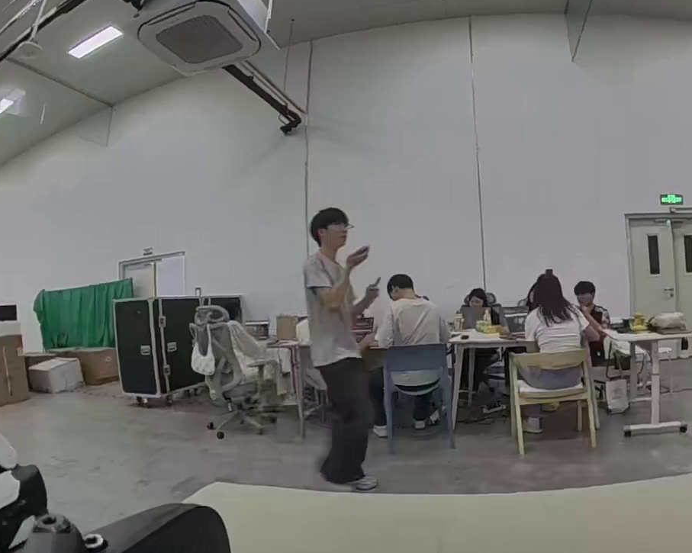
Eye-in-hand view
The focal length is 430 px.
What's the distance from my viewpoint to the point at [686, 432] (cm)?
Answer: 231.0 cm.
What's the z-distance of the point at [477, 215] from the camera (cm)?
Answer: 576.9 cm.
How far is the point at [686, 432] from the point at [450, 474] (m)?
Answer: 1.808 m.
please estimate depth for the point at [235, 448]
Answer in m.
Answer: 3.383 m.
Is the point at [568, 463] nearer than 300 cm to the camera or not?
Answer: Yep.
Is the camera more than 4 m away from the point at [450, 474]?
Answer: Nope.
